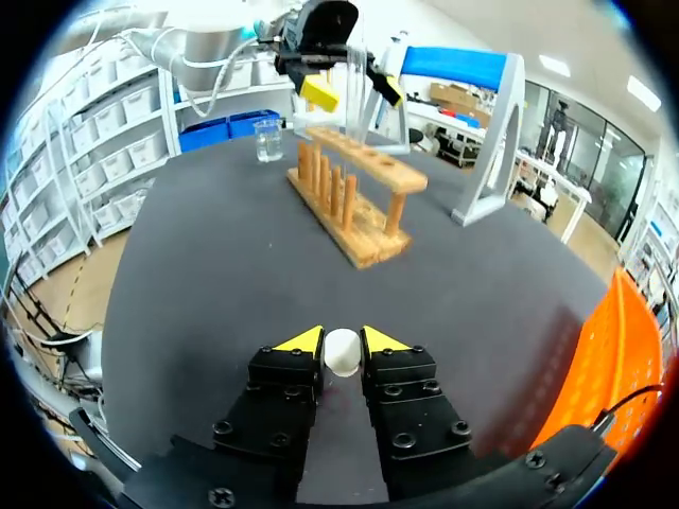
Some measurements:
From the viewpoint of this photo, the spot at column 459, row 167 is 287.7 cm away.
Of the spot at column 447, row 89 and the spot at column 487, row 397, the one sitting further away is the spot at column 447, row 89.
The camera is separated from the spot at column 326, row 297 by 19.2 cm.
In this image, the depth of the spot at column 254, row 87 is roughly 129.4 cm.
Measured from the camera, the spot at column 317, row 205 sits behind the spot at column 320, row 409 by 15.9 cm.
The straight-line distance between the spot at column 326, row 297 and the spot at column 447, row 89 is 349.7 cm.
